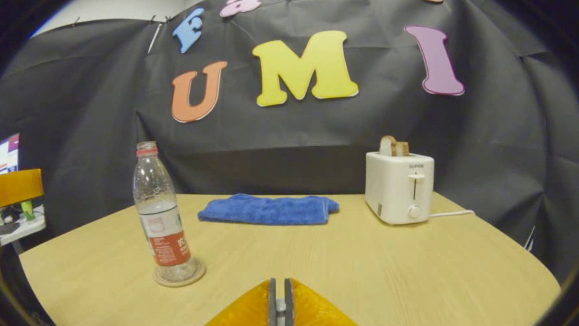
The depth at point <122, 289> is 192 millimeters.
The depth at the folded blue towel near <267, 209> is 546 millimeters.
The depth at point <339, 122> is 643 millimeters.
The depth at point <354, 236> is 393 millimeters.
The depth at point <329, 93> is 641 millimeters.
The depth at point <235, 163> is 764 millimeters.
